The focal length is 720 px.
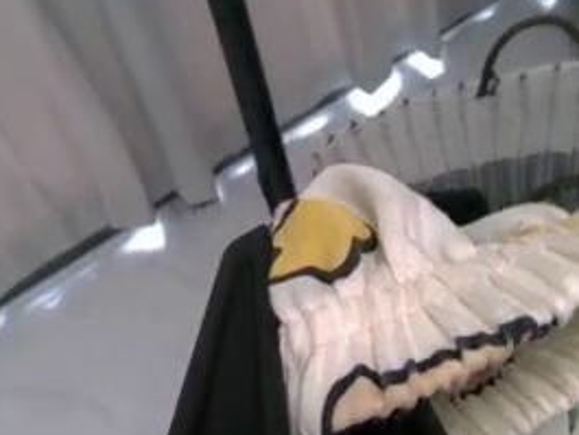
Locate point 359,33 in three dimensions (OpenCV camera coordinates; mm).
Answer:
(152, -408, 1637)

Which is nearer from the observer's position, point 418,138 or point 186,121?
point 418,138

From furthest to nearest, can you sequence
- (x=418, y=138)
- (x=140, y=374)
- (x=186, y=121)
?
(x=186, y=121) > (x=140, y=374) > (x=418, y=138)

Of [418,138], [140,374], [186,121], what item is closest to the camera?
[418,138]

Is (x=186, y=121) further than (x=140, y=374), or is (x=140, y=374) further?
(x=186, y=121)

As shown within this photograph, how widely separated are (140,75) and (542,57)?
0.941 m

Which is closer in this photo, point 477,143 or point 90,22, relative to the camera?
point 477,143

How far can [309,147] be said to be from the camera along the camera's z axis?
1653 millimetres

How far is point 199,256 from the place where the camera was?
1.470 m

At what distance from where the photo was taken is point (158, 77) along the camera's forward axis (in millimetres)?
1353

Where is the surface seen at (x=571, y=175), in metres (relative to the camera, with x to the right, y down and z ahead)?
(0.387, -0.055, 1.027)

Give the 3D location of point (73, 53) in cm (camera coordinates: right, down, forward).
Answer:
(-40.5, -30.5, 130.6)

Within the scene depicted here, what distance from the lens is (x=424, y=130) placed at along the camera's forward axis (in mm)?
985

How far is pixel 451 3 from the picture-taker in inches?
71.42

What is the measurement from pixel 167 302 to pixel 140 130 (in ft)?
1.186

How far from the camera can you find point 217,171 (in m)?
1.603

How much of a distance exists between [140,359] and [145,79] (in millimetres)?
534

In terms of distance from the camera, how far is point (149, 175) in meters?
1.526

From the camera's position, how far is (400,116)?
3.154ft

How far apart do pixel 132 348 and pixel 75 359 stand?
0.389 feet

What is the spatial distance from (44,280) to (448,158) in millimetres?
909

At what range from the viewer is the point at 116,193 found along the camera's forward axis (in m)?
1.482

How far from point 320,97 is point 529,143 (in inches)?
30.08
